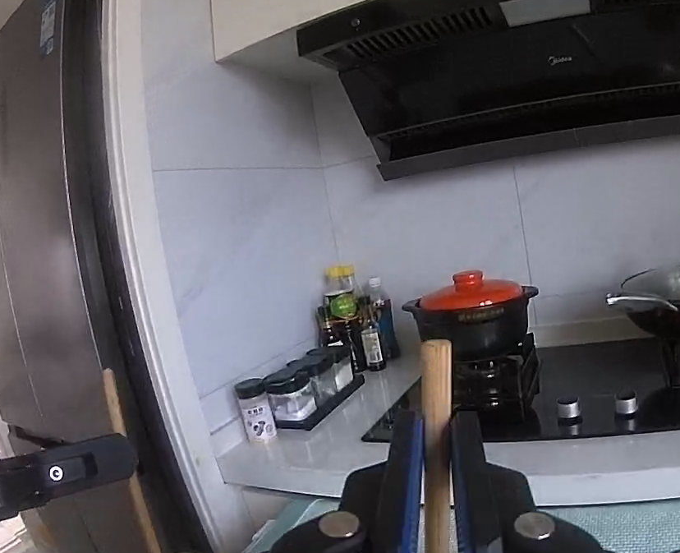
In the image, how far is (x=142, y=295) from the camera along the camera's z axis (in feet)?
2.495

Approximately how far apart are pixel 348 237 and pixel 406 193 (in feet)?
0.627

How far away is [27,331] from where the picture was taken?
3.419 feet

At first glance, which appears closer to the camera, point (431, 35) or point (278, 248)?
point (431, 35)

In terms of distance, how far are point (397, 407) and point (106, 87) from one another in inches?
29.62

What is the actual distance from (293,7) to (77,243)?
58.0 centimetres

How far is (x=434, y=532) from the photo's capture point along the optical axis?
0.115 meters

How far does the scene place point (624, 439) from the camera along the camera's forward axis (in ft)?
1.893

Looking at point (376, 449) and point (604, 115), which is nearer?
point (376, 449)

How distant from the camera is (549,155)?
1.025 meters

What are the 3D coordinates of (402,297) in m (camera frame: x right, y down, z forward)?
(0.155, 0.051, 1.240)

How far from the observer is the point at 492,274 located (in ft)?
3.708

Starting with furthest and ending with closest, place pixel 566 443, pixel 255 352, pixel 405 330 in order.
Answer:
pixel 405 330 → pixel 255 352 → pixel 566 443

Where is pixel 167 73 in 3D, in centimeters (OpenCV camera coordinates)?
(-32.5, -36.3, 83.1)

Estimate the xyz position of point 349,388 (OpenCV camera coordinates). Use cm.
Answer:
(1.7, 23.3, 104.3)

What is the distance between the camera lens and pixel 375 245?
1255 mm

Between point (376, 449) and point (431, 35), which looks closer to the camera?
point (376, 449)

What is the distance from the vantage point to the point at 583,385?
0.779m

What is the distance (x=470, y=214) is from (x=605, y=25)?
1.738ft

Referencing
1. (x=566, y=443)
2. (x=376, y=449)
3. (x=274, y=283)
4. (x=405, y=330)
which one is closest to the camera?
(x=566, y=443)

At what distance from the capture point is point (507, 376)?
0.825m

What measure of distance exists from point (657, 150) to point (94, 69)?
1118 mm

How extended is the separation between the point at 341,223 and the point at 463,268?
0.336 metres
